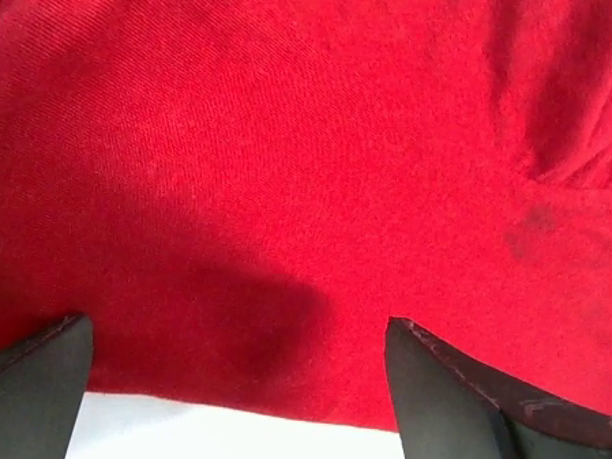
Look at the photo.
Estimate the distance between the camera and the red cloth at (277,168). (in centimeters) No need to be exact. 14
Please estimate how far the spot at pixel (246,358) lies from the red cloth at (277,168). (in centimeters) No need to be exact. 6
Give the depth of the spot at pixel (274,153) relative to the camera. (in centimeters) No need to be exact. 14
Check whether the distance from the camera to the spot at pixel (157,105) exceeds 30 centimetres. nope
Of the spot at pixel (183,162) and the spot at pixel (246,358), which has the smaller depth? spot at pixel (183,162)
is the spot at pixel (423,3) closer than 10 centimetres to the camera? nope
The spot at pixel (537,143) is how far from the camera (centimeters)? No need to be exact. 19
